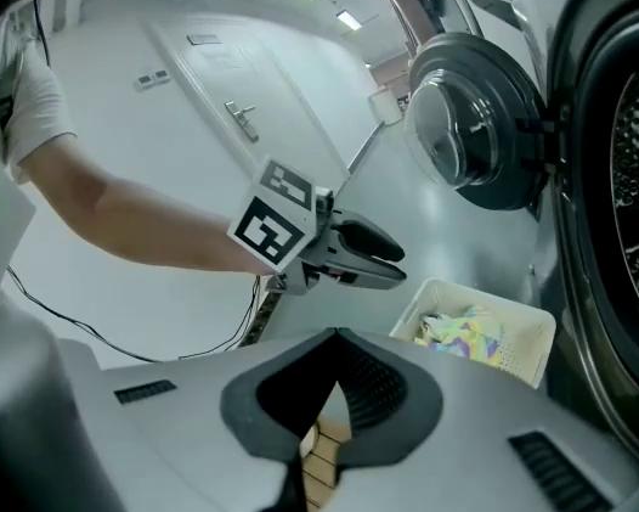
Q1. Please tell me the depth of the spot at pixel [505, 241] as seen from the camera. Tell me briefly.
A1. The depth is 51.8 cm.

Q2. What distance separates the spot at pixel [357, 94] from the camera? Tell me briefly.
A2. It's about 263.2 cm away.

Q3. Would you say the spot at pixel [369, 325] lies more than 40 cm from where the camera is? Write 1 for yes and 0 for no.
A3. 1

